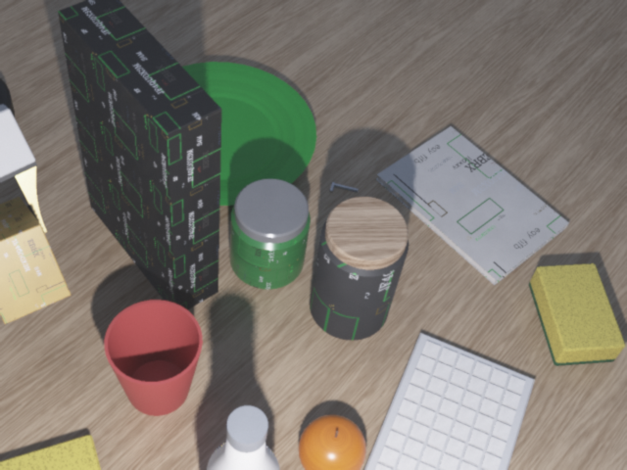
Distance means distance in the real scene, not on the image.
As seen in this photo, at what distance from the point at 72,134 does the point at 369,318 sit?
1.477 ft

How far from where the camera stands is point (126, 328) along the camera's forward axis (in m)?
0.87

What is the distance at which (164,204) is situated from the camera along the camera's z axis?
82.6 cm

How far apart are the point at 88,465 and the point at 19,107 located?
0.50 m

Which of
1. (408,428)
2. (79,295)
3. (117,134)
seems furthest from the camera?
(79,295)

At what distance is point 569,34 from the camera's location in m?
1.31

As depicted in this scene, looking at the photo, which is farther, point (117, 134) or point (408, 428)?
point (408, 428)

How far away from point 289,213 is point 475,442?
0.30 meters

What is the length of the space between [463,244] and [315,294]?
21.2 centimetres

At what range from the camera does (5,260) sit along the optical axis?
2.504 ft

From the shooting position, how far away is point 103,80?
0.80 meters

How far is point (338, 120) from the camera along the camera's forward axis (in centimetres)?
116.6

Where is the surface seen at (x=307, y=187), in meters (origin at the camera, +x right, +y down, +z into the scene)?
(-0.008, -0.058, 1.094)

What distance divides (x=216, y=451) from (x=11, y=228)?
10.43 inches

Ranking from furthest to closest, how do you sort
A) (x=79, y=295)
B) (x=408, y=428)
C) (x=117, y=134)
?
1. (x=79, y=295)
2. (x=408, y=428)
3. (x=117, y=134)

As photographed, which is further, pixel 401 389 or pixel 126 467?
pixel 401 389

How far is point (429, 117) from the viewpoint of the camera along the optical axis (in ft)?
3.89

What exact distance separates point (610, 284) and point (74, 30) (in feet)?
2.17

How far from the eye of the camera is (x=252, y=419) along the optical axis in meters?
0.66

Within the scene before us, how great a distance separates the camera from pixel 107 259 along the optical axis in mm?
1004

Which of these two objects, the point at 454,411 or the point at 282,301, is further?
the point at 282,301

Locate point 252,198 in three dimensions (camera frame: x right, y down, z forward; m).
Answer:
(-0.065, -0.039, 0.946)

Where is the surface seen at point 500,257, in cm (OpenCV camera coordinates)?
(21.8, 2.6, 104.7)
